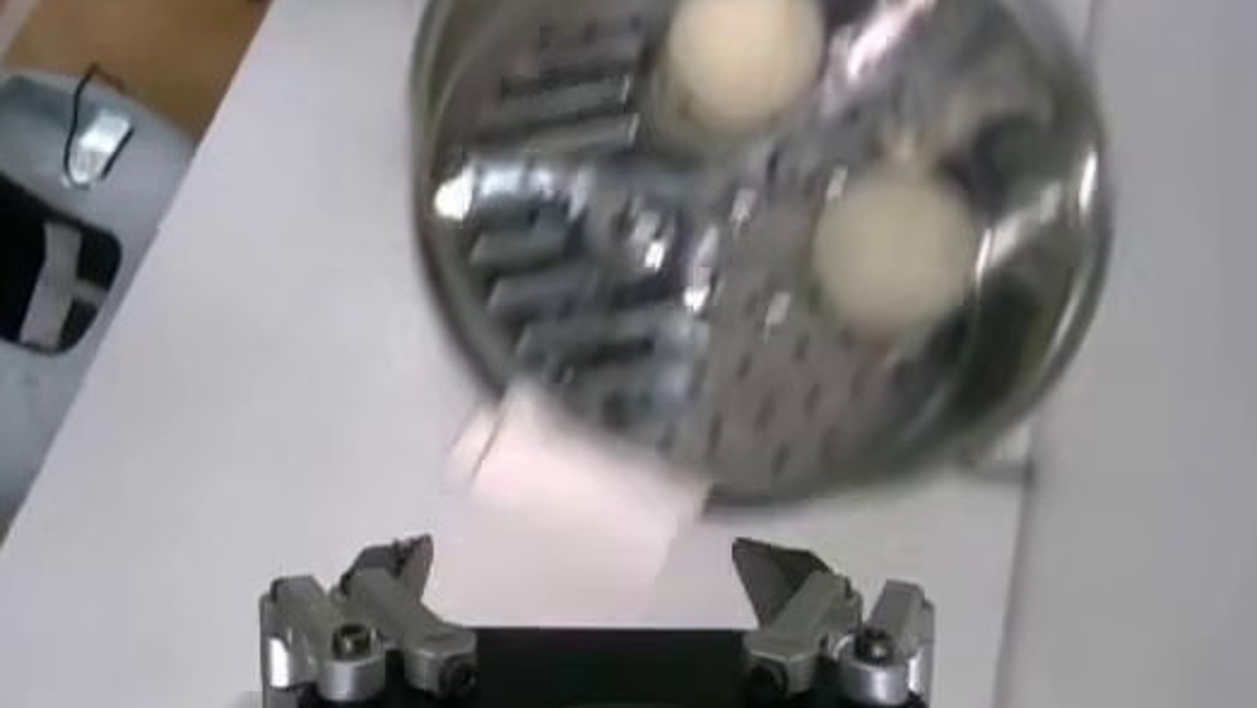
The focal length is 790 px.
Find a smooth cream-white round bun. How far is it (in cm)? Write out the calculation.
Position in the image: (894, 242)
Opposite edges: (840, 197), (953, 310)
Span in pixels = sqrt((953 - 840)**2 + (310 - 197)**2) = 160 px
Real span ~ 7.1 cm
Distance = focal length * real span / span in pixels = 790 * 7.1 / 160 = 35.1 cm
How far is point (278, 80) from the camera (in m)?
0.53
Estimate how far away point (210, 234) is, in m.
0.50
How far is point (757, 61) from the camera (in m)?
0.37
